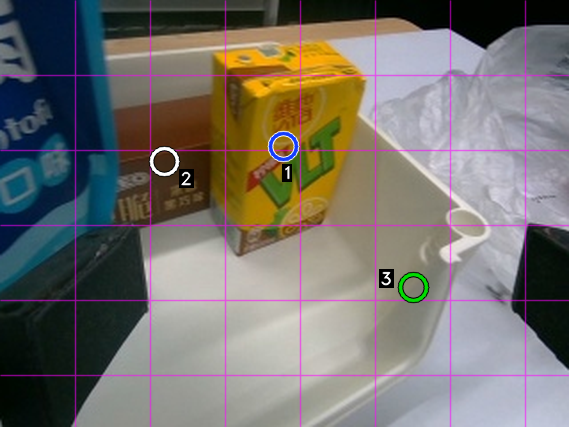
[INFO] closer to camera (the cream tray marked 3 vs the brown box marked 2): The cream tray.
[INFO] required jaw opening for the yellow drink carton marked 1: 7.5 cm.
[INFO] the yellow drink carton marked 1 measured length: 10.8 cm.
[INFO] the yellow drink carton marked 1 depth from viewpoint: 18.8 cm.
